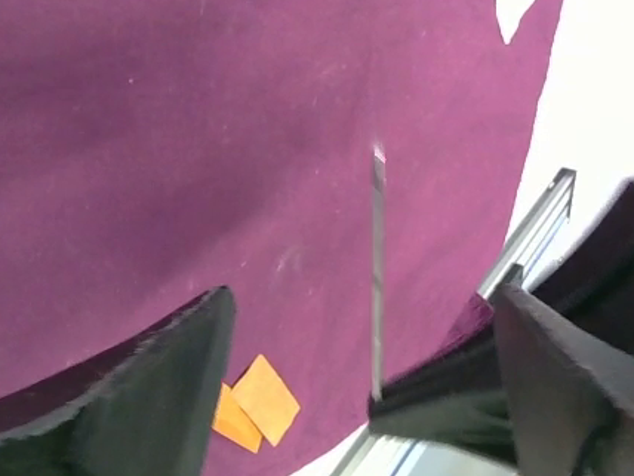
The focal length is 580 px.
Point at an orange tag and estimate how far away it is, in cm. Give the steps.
Location: (259, 392)
Opposite edges: (248, 416), (286, 385)
Size in pixels = √((286 − 248)² + (416 − 385)²) = 49 px
Physical size ≈ 2.6 cm
Depth = focal length × physical size ÷ size in pixels = 580 × 2.6 ÷ 49 = 30.8 cm
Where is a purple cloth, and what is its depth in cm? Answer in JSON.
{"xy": [171, 28], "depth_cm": 20.0}
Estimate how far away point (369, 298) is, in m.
0.375
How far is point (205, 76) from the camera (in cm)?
21.8
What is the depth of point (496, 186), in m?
0.533
